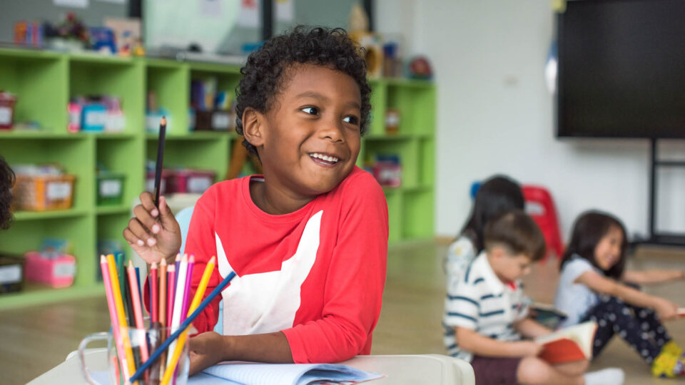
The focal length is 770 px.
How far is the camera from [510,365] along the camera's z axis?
1.94 m

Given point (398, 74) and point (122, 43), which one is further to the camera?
point (398, 74)

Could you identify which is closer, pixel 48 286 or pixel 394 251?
pixel 48 286

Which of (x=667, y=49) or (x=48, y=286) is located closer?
(x=48, y=286)

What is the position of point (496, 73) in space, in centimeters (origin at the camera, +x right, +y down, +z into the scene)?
(109, -85, 545)

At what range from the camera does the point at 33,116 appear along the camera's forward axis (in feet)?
11.8

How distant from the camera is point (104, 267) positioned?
632 millimetres

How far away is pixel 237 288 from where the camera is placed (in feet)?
3.24

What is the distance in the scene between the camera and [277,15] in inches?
193

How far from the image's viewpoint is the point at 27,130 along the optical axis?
340 centimetres

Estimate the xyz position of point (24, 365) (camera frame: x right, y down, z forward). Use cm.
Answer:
(-99, 54, 238)

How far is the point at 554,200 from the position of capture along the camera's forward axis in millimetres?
5254

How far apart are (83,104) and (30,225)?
670mm

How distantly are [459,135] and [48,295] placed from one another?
10.6 feet

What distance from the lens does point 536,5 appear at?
17.2ft

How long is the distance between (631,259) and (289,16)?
265cm

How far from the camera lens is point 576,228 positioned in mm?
2506

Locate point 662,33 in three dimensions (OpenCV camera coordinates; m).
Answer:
(1.90, -0.94, 4.54)

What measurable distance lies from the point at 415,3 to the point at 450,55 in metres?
0.49

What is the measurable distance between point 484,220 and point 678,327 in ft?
3.34

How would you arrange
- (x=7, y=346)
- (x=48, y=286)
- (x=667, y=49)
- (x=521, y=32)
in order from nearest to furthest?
(x=7, y=346) → (x=48, y=286) → (x=667, y=49) → (x=521, y=32)

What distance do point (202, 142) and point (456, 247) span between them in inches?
88.8

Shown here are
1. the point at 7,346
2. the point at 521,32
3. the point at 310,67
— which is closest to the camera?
the point at 310,67
